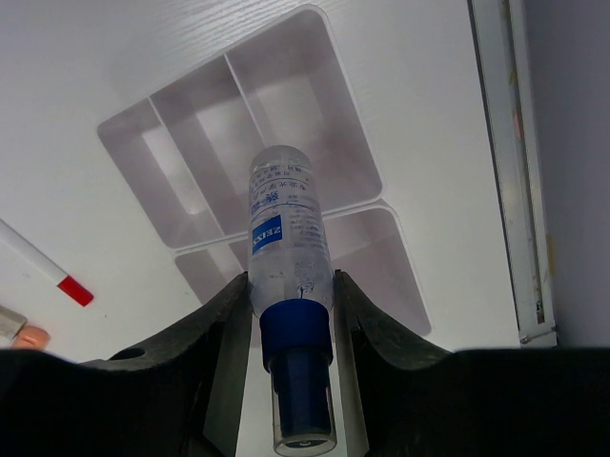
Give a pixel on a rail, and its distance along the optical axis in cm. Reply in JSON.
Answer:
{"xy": [510, 171], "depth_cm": 35.0}

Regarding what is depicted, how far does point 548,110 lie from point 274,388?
1.161ft

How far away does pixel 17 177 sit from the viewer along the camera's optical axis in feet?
0.987

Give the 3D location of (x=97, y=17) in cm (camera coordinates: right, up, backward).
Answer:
(-15.0, 15.3, -26.6)

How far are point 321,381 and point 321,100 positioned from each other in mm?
236

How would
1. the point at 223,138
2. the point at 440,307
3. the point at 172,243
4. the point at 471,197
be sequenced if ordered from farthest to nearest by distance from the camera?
the point at 440,307
the point at 471,197
the point at 223,138
the point at 172,243

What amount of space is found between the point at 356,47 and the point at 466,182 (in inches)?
6.05

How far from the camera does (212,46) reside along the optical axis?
28.0cm

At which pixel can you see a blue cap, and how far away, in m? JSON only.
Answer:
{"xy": [295, 331], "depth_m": 0.114}

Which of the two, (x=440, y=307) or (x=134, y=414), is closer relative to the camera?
(x=134, y=414)

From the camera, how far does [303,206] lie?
0.155m

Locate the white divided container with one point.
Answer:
(244,95)

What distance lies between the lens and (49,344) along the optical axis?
361 millimetres

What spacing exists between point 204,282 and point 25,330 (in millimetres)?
191

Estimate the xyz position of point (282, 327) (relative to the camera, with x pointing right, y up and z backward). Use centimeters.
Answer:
(-0.7, -2.9, -11.5)

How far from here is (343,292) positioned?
118 millimetres

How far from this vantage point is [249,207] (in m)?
0.170

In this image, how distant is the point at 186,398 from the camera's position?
66 mm

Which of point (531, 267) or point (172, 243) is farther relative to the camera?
point (531, 267)

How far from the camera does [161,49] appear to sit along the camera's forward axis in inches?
10.93
